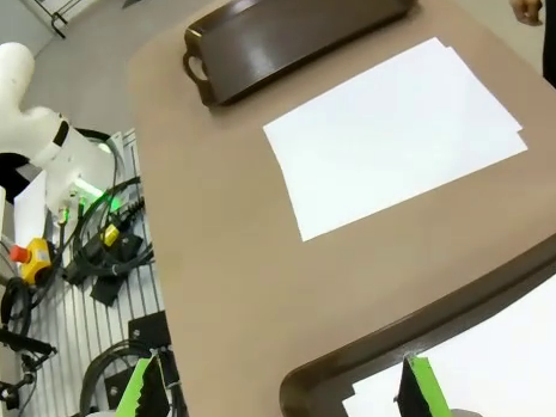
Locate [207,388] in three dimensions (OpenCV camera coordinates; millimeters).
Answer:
(-83, 210, 471)

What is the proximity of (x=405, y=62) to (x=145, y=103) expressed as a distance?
490 millimetres

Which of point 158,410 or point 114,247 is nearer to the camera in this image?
point 158,410

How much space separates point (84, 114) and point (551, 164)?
276.9 centimetres

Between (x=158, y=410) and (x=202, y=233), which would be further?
(x=202, y=233)

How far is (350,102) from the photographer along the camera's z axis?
1.945 feet

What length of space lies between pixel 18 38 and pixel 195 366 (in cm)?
446.4

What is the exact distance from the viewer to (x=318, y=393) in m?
0.419

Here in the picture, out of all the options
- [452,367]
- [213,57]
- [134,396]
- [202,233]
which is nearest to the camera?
[134,396]

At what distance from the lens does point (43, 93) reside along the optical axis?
3166 millimetres

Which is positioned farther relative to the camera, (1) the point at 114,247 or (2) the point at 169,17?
(2) the point at 169,17

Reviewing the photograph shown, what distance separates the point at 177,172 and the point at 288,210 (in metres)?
0.217

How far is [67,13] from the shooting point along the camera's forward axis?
12.330 feet

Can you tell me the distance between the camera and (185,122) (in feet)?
2.352

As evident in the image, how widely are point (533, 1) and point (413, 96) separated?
12.11 inches

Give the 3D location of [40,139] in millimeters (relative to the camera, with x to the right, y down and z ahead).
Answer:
(-472, -144, 767)

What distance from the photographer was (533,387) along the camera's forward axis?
0.333m

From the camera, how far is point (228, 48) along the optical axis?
0.762m

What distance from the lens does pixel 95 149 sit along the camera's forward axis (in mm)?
878

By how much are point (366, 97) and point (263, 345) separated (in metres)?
0.360

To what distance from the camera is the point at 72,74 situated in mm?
3062

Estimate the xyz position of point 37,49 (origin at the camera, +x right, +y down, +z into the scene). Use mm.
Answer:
(-2476, -1683, 3809)

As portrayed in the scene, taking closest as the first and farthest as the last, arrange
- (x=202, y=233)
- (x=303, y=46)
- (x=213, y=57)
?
(x=202, y=233) → (x=303, y=46) → (x=213, y=57)
